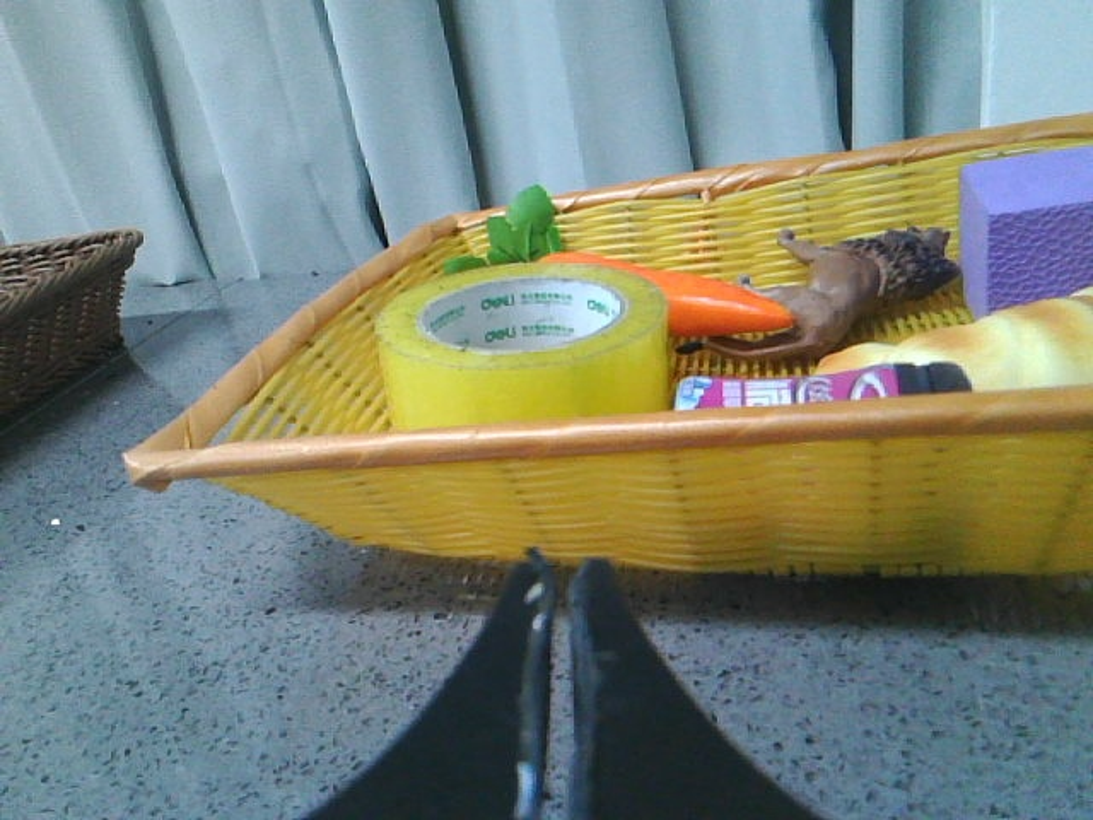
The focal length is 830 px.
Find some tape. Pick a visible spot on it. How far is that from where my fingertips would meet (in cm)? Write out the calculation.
Where the fingertips would meet: at (558, 619), depth ≈ 11.7 cm
Tape: at (525, 357), depth ≈ 27.7 cm
Forward = object depth - fingertip depth = 27.7 - 11.7 = 16.0 cm
Right of the fingertips ≈ -1.0 cm
Down from the fingertips ≈ -4.3 cm
Total distance = √(forward² + right² + down²) = √(16.0² + (-1.0)² + (-4.3)²) = 16.6 cm
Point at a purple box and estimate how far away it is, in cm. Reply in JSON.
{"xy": [1027, 204], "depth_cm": 30.9}
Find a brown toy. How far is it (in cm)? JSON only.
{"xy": [856, 274], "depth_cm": 36.8}
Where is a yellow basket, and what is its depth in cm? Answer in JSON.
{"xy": [969, 482], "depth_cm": 18.9}
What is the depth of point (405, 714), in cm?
22.5
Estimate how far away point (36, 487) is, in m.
0.393
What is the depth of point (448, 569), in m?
0.279
